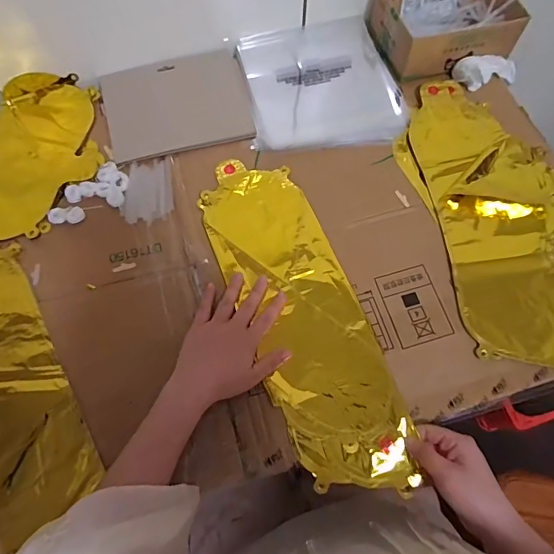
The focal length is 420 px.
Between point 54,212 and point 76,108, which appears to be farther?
point 76,108

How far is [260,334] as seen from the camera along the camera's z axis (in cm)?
47.6

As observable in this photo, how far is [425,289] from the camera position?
0.510 metres

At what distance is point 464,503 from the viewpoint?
1.251 ft

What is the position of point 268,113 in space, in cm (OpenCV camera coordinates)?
(-1.7, -31.3, 81.0)

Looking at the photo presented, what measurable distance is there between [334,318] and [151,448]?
239mm

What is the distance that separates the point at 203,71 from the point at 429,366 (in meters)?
0.544

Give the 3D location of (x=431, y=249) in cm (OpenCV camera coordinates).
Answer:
(19.4, -3.4, 52.8)

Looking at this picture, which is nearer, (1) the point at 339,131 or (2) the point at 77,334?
(2) the point at 77,334

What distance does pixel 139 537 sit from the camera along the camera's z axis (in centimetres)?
35.6

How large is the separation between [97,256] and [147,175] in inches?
4.93

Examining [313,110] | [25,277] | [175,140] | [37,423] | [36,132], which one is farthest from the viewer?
[313,110]

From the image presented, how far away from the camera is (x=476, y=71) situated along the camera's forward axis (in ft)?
1.993

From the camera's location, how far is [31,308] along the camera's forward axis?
0.490 m

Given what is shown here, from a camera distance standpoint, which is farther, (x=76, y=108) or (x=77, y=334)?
(x=76, y=108)

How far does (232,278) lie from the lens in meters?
0.506

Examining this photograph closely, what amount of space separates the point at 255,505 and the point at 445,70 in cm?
68.5

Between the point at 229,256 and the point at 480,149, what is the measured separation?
0.371 m

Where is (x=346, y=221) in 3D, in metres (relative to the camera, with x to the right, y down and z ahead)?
(0.090, -0.072, 0.544)

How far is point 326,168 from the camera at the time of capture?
0.562 meters

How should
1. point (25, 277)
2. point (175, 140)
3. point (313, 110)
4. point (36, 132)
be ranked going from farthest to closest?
point (313, 110) → point (175, 140) → point (36, 132) → point (25, 277)

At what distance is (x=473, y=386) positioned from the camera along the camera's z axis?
470 millimetres

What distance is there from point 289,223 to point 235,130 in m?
0.266
